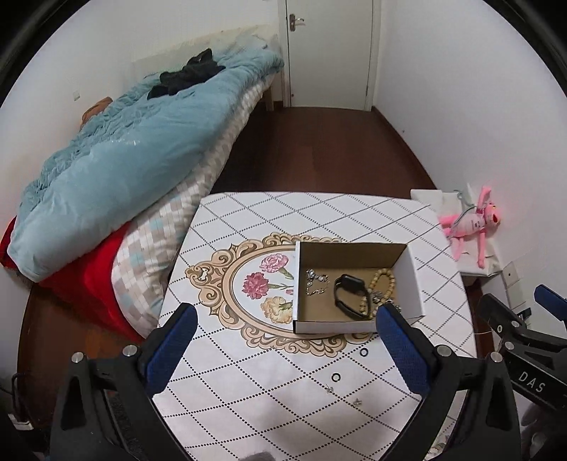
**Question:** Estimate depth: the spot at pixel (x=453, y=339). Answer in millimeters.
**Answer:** That's 266 millimeters.

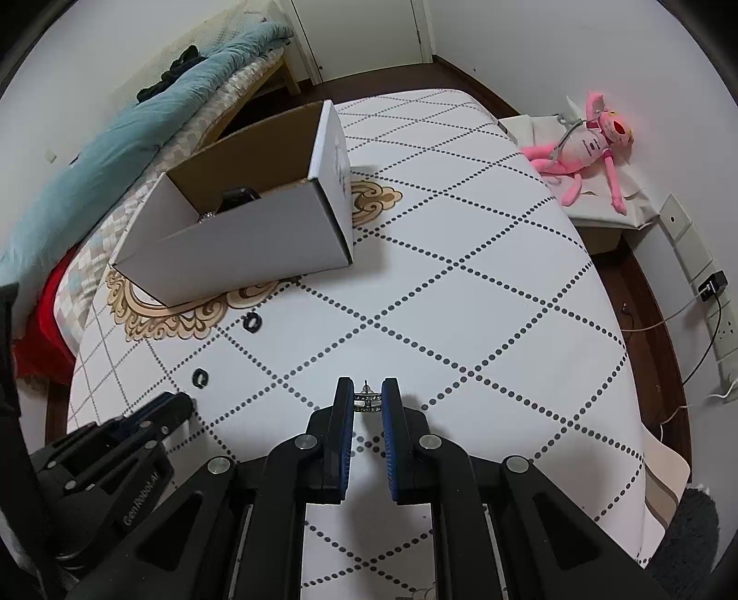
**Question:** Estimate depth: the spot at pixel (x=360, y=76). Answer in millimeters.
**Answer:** That's 1553 millimeters.

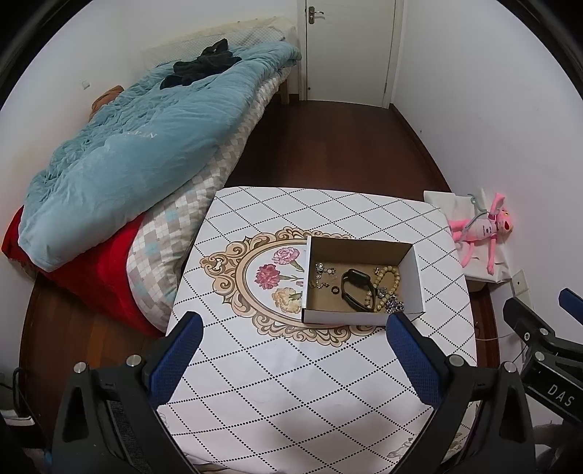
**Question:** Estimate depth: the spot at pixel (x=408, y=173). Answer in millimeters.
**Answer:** That's 1264 millimeters.

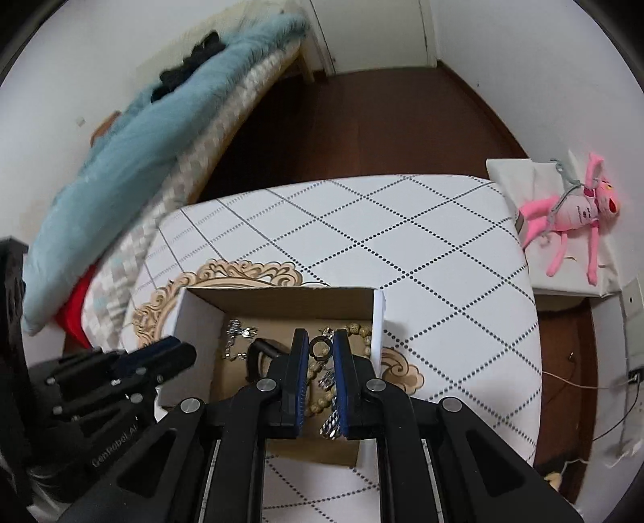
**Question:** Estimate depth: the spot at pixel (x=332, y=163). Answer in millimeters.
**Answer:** That's 1016 millimeters.

